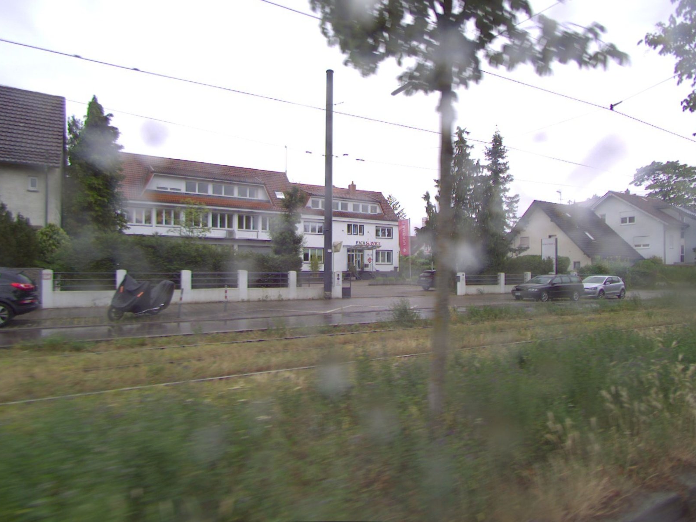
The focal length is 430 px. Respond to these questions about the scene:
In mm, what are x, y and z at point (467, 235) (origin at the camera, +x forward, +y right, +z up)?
(26910, 7443, 1514)

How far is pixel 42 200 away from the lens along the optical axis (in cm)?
1986

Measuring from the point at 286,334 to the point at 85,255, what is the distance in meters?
11.3

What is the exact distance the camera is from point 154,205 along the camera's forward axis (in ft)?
135

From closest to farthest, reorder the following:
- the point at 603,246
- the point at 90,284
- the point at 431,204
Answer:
the point at 90,284, the point at 431,204, the point at 603,246

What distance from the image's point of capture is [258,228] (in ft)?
153

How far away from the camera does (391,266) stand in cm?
5569

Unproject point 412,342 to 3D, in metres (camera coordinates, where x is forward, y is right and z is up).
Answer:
(8.76, 1.31, -1.60)

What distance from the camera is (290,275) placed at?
21013mm

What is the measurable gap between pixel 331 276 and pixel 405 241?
1931 centimetres

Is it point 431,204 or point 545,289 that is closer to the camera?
point 545,289

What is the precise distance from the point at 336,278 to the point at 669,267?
41525 mm

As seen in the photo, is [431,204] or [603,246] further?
[603,246]

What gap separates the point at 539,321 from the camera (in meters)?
12.6

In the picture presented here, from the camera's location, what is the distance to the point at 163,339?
901cm

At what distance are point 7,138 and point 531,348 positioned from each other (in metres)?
24.4

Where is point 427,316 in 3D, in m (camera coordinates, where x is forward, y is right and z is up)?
(13.03, 2.40, -1.62)

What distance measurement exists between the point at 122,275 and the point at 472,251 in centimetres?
2113

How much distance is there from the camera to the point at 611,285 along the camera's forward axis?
27.4 m

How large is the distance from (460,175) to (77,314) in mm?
23554

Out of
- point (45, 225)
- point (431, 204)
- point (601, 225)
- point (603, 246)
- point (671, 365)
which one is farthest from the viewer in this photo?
point (601, 225)

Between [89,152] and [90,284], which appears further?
[89,152]

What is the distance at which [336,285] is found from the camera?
22.4m
